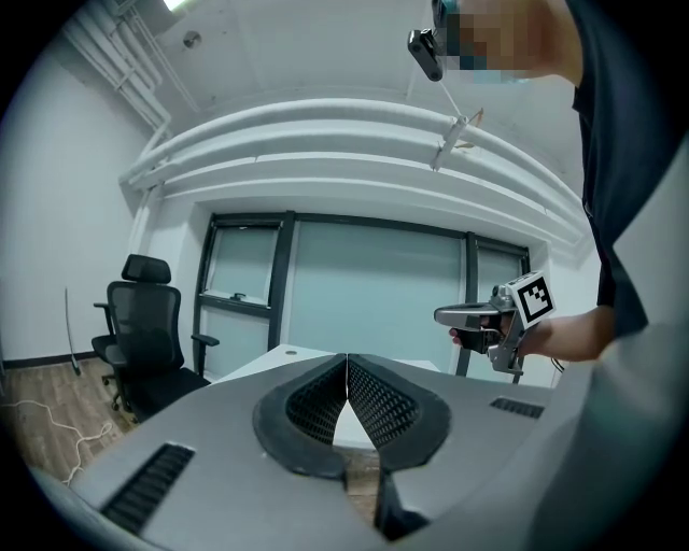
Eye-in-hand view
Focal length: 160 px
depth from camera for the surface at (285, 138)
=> 80.9 cm
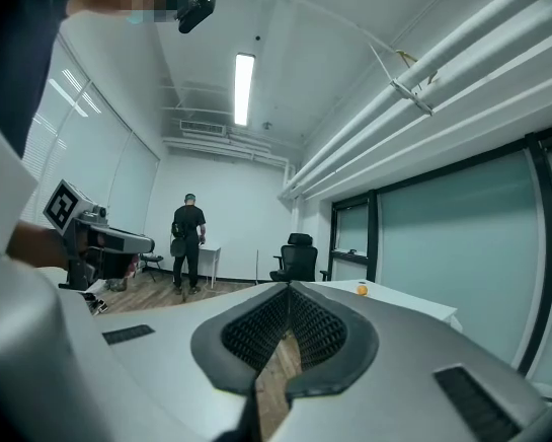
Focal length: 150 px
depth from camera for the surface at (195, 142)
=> 270.7 cm
